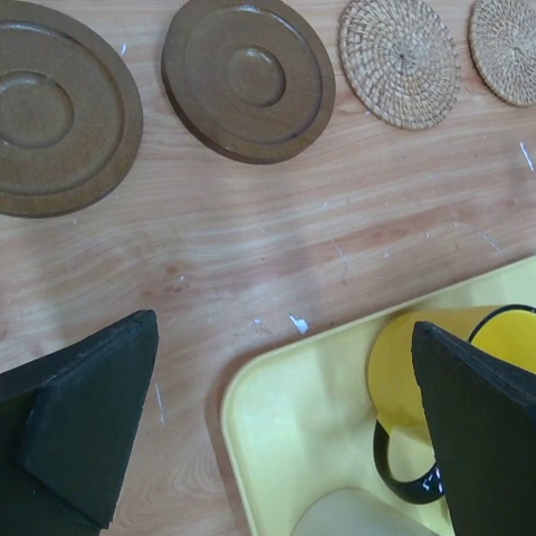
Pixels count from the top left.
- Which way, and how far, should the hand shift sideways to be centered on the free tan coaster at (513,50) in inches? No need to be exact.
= 7 right
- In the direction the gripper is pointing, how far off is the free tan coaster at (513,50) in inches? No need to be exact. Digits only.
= 12
